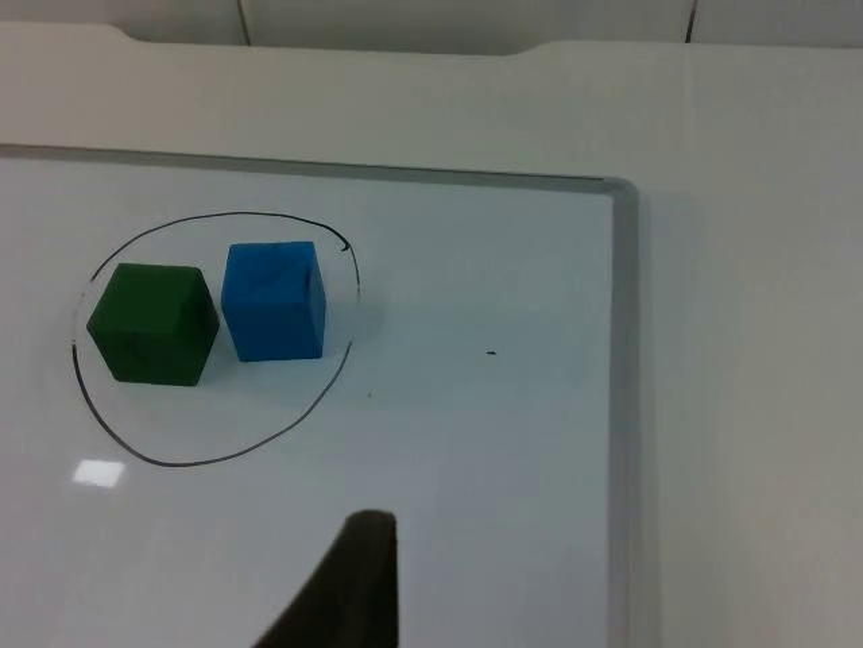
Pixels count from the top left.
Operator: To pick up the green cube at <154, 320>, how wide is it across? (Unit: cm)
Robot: Maybe 7.3 cm.
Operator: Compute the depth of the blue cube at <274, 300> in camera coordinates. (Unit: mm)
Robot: Roughly 442 mm.
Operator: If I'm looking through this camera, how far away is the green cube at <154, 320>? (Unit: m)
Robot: It's about 0.442 m away.
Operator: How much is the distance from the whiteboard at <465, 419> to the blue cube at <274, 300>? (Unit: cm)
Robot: Around 12.2 cm.
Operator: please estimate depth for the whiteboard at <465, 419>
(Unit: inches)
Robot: The depth is 17.7 in.
